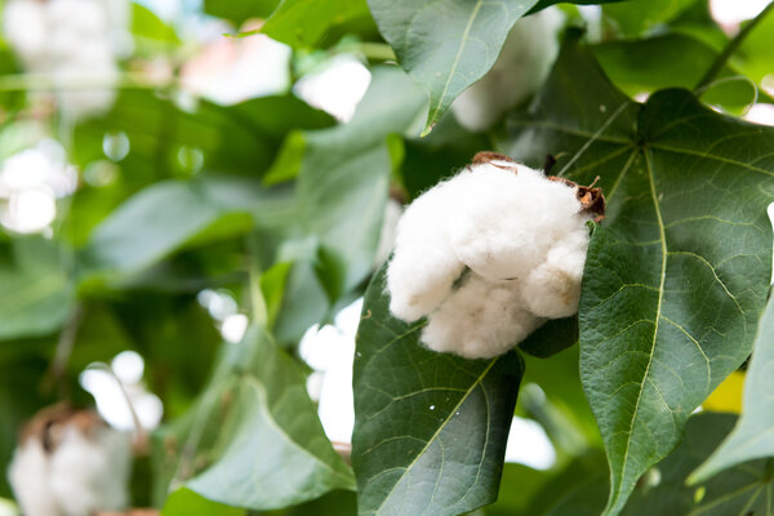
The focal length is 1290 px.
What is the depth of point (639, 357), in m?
0.370
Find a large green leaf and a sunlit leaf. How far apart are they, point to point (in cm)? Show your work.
Large green leaf: pixel (355, 176), depth ≈ 52.5 cm
Sunlit leaf: pixel (256, 434), depth ≈ 47.9 cm
Gap across the image ≈ 10.5 cm
Depth gap = 52.5 − 47.9 = 4.6 cm
Distance = √(gap across the image² + depth gap²) = √(10.5² + 4.6²) = 11.5 cm
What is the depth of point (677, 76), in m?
0.512
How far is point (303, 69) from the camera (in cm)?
66.9
